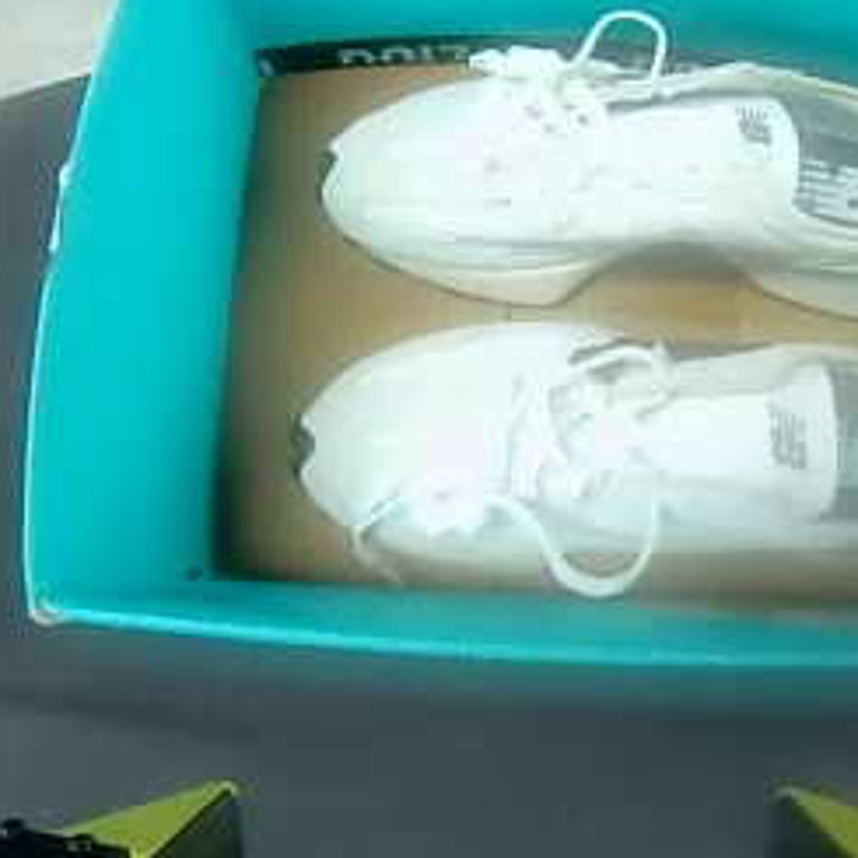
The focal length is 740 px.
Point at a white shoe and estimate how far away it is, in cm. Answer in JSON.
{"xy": [506, 446], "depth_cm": 25.8}
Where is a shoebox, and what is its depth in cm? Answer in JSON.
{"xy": [316, 306], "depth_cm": 33.7}
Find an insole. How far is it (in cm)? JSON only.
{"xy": [856, 183], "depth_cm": 29.1}
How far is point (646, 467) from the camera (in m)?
0.247
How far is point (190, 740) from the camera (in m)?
0.347
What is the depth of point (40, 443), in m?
0.189
